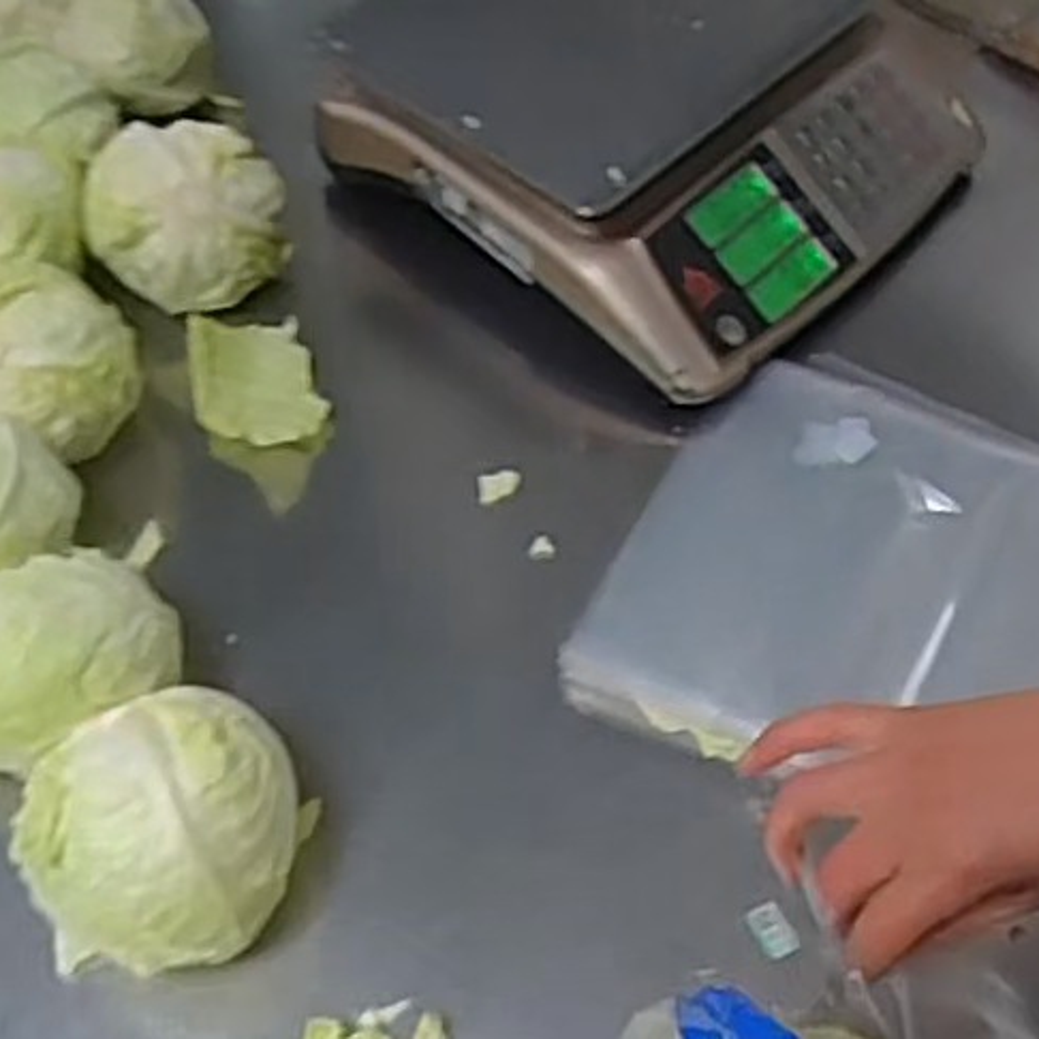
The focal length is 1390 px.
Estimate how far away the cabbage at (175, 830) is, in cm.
63.1
